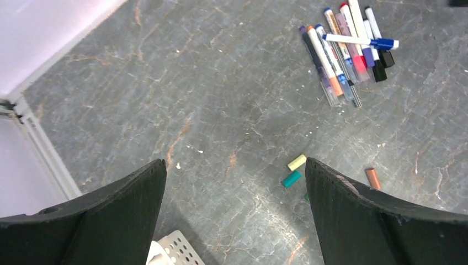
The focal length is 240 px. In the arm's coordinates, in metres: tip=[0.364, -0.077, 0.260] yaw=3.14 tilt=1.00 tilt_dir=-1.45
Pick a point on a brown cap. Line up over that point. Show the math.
Brown cap: pixel (371, 173)
Where the gripper would land: (264, 160)
Gap right in the picture ≈ 0.160 m
Gap up in the picture ≈ -0.022 m
Picture right, in the arm's axes = (cos(yaw), sin(yaw)) = (cos(3.14), sin(3.14)) = (-1.000, 0.002)
Picture up, in the arm's axes = (-sin(yaw), cos(yaw)) = (-0.002, -1.000)
Move = gap right × picture right + gap up × picture up = 0.160 × (-1.000, 0.002) + (-0.022) × (-0.002, -1.000) = (-0.160, 0.022) m
Target = tip + move = (0.364, -0.077) + (-0.160, 0.022) = (0.204, -0.055) m
Length of the move = √((-0.160)² + 0.022²) = 0.162 m
Already lined up (within 0.02 m)? 0.162 ≥ 0.02, so no
